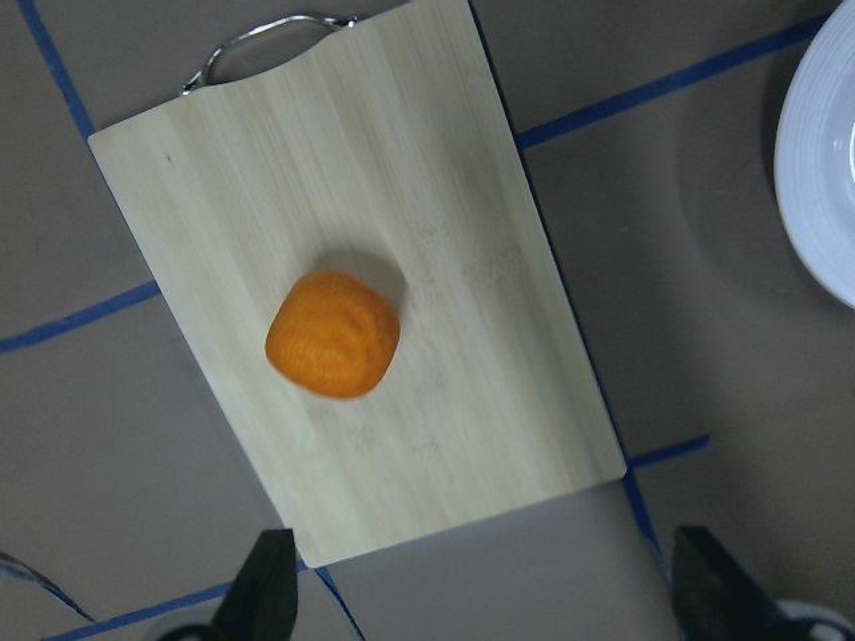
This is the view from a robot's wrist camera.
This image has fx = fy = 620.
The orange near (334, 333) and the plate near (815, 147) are 26.9 cm apart.
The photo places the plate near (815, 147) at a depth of 32.3 cm.
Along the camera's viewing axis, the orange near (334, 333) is 31.4 cm out.
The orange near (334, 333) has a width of 6.4 cm.
